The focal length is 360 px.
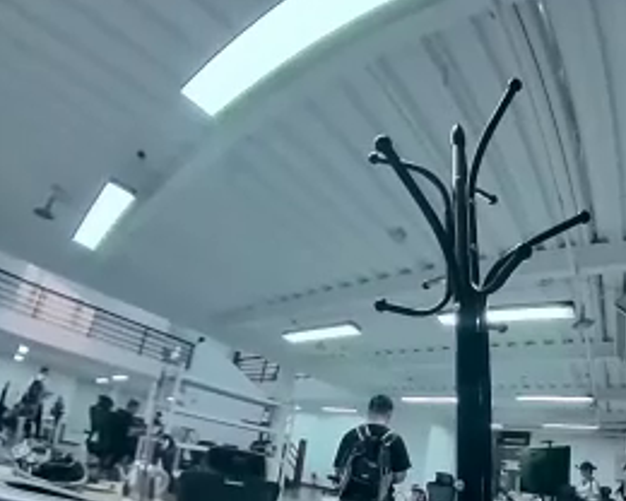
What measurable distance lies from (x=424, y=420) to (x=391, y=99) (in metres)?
4.198

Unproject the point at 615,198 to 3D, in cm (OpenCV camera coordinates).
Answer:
(186.7, -49.2, 193.8)

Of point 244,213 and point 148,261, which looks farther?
point 148,261

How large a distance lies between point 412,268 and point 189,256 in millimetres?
2299

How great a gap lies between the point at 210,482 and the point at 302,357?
10.297 ft

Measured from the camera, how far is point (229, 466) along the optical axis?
5.387 ft

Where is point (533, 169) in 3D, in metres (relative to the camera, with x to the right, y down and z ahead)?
(1.275, -0.572, 2.041)

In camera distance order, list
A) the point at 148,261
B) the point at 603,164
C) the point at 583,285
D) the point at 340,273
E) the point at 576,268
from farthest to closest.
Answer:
the point at 148,261
the point at 340,273
the point at 583,285
the point at 576,268
the point at 603,164

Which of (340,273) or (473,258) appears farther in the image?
(340,273)

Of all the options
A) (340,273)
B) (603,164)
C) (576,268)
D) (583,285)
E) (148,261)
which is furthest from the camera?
(148,261)

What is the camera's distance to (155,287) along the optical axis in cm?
483.4

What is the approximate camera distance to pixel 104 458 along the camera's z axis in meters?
4.489

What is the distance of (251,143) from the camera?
251.5cm

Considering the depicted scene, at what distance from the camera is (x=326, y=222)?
306.0 centimetres

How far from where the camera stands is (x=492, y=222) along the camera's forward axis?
99.95 inches

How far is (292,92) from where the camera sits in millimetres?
1889

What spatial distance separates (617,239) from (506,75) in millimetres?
1559

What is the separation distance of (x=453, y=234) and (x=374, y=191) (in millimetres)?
2113

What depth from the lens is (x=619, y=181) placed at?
1.839m

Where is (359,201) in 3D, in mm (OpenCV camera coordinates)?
(329, -361, 2749)

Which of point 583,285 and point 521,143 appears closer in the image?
point 521,143

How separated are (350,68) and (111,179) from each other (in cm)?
168.5

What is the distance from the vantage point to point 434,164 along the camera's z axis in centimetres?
228.2
